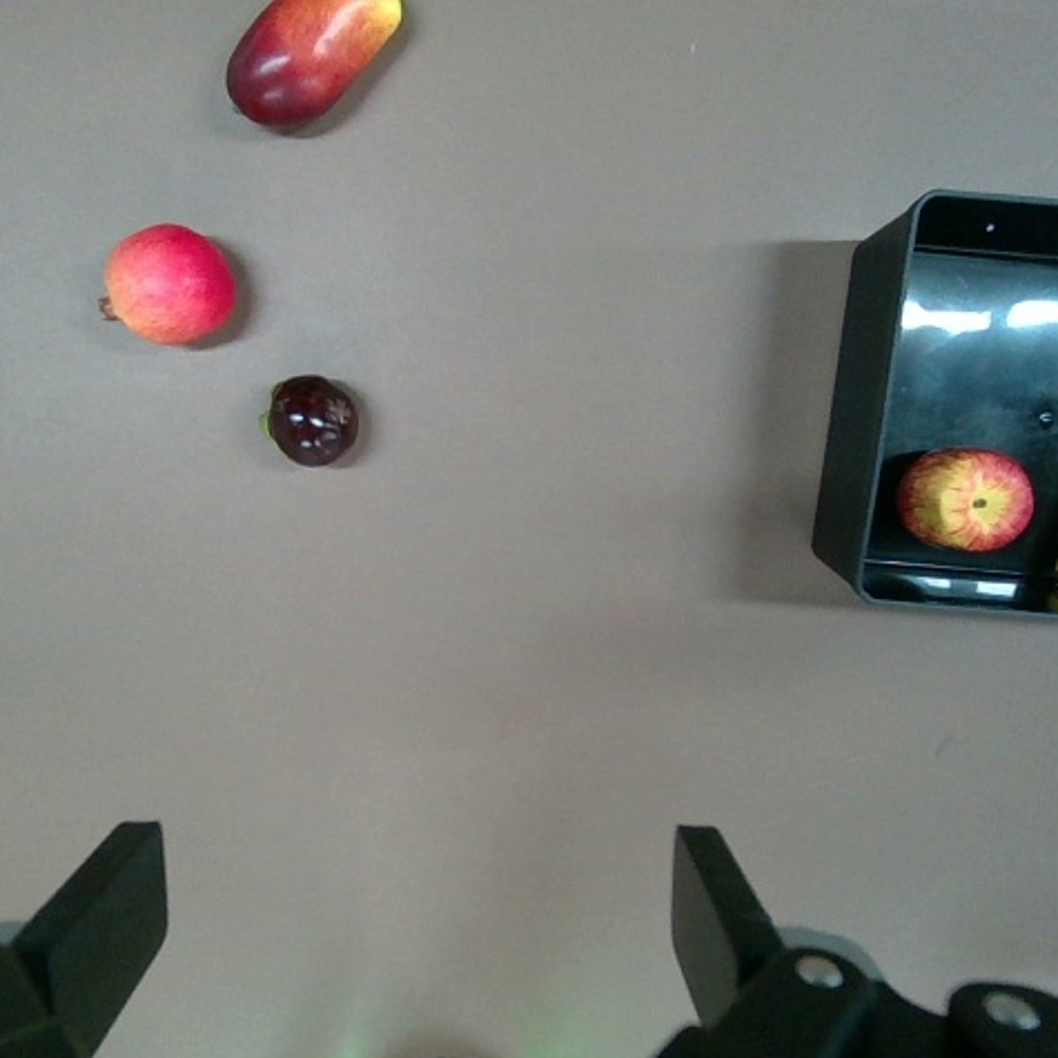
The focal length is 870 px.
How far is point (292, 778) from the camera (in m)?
0.658
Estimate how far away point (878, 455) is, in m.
0.507
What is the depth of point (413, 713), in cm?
64.8
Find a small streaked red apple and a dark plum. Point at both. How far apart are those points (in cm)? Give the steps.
Small streaked red apple: pixel (970, 500), depth ≈ 54.8 cm
Dark plum: pixel (312, 419), depth ≈ 56.3 cm
Gap across the image ≈ 42.5 cm
Depth gap = 56.3 - 54.8 = 1.5 cm
Straight-line distance = √(gap across the image² + depth gap²) = √(42.5² + 1.5²) = 42.5 cm
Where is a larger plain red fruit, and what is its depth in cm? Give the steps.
Position in the image: (168, 286)
Opposite edges: (144, 340), (197, 234)
Span in pixels = √((197 - 144)² + (340 - 234)²) = 119 px
Physical span ≈ 7.5 cm
Depth = focal length × physical span / span in pixels = 870 × 7.5 / 119 = 54.8 cm
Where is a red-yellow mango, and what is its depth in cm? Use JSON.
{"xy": [312, 52], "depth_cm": 52.3}
